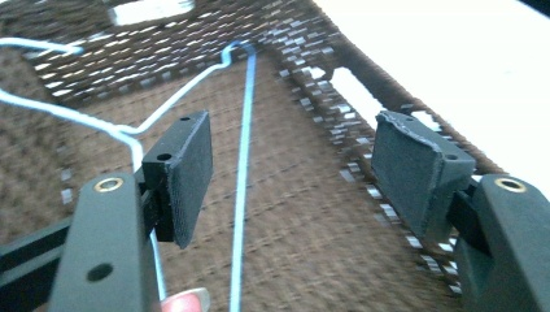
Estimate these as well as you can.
> Need the closer of the surface at [516, 152] and the surface at [62, 31] to the camera.
the surface at [62, 31]
> How far is the surface at [430, 290] from where the picture was taken (centimetres)?
22.9cm
> Now determine: the surface at [245, 66] or the surface at [183, 215], which is farther from the camera?
the surface at [245, 66]
> Depth reading at the surface at [371, 238] (centimetres)?
25.0cm
> From where this photo was taken, how far away is the surface at [359, 83] (centimetres)?
23.7cm
